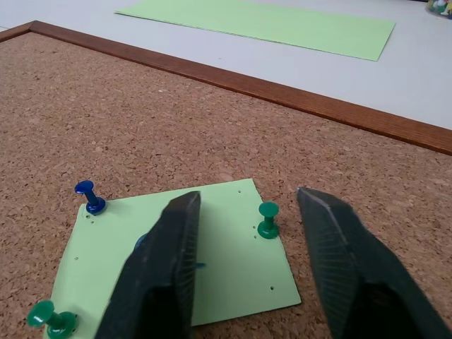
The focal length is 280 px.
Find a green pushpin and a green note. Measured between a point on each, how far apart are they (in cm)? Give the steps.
Green pushpin: pixel (267, 229), depth: about 10.2 cm
Green note: pixel (357, 37), depth: about 25.8 cm
Difference in the image plane: about 18.2 cm
Depth difference = 25.8 - 10.2 = 15.6 cm
Total distance = sqrt(difference in the image plane^2 + depth difference^2) = sqrt(18.2^2 + 15.6^2) = 24.0 cm
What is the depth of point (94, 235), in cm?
10.4
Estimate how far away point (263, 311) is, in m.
0.085
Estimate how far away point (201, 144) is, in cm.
13.9
